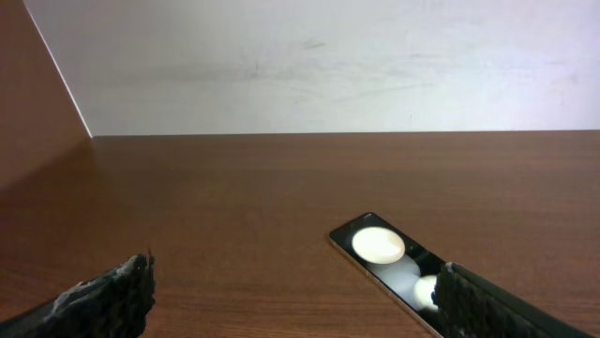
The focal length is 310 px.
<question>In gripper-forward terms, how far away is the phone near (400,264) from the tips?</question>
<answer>approx. 166mm</answer>
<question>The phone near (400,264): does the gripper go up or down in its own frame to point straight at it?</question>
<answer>down</answer>
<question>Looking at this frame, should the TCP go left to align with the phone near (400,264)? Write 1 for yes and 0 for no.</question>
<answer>0</answer>
